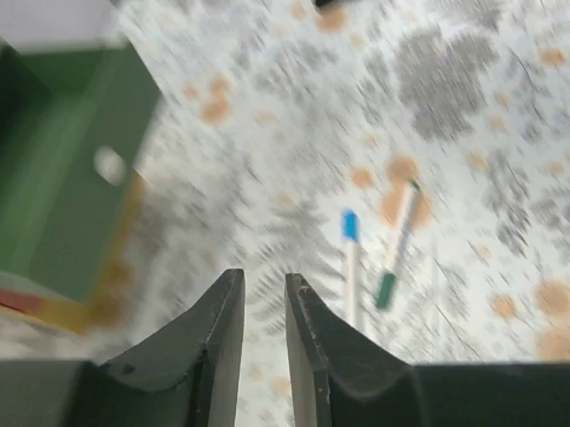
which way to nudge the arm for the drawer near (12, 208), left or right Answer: left
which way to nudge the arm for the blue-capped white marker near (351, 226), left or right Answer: right
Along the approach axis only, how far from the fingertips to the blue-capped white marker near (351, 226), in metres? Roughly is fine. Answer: 0.20 m
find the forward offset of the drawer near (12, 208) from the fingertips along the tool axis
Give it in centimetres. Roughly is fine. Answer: 17 cm
